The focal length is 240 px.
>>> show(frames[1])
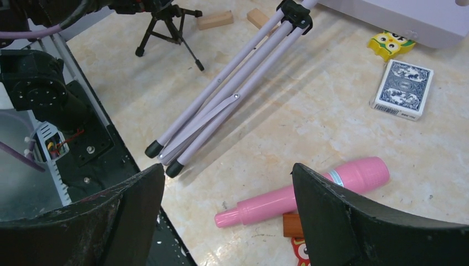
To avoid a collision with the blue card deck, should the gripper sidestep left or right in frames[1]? left
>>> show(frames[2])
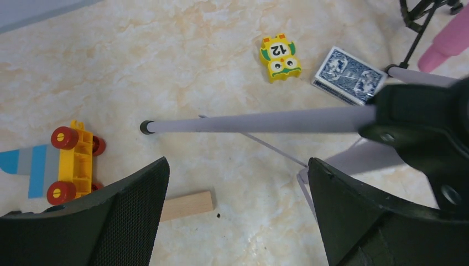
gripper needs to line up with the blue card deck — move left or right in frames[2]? right
